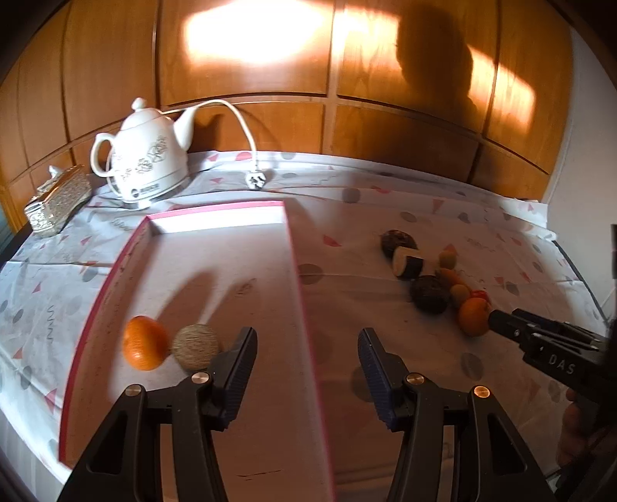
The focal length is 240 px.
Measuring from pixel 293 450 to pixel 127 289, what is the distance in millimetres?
222

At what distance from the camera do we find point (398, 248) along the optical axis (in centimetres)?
25.0

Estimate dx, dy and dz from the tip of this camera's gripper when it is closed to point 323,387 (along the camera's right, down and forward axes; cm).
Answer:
(1.2, 5.0, 2.4)

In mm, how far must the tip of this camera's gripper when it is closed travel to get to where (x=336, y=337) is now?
65

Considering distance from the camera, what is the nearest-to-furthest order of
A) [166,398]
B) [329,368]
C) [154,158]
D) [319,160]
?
[166,398] < [329,368] < [154,158] < [319,160]

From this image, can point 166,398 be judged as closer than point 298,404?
Yes

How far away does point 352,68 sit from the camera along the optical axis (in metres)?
0.339

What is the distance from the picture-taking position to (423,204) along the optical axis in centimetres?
36.6

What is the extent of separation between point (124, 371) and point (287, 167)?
0.440 metres

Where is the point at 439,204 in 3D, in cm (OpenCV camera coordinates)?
(24.1, -11.6, 36.7)

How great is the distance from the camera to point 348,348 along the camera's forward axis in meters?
0.179

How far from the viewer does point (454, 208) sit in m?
0.371

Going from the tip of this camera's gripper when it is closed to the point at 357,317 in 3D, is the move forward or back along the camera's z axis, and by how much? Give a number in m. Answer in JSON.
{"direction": "forward", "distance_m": 0.073}

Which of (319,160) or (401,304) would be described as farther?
(319,160)

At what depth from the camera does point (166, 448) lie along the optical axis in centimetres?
10.4

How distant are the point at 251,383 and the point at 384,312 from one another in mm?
133

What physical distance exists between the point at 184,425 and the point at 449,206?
466 mm

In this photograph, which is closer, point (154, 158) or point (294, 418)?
point (294, 418)

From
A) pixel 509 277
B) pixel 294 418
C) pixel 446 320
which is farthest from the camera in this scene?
pixel 509 277

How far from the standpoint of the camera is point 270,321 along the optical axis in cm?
19.2

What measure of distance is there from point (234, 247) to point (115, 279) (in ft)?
0.463

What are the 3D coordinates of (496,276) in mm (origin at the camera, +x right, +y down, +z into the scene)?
(284, 11, 268)

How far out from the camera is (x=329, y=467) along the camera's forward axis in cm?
9.1

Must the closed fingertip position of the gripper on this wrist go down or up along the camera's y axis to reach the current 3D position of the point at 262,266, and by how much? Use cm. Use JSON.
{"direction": "up", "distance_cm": 3.8}

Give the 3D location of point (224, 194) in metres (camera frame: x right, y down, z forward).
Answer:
(-0.123, -0.112, 0.329)

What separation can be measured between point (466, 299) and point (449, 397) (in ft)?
0.611

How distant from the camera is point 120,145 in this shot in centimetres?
26.9
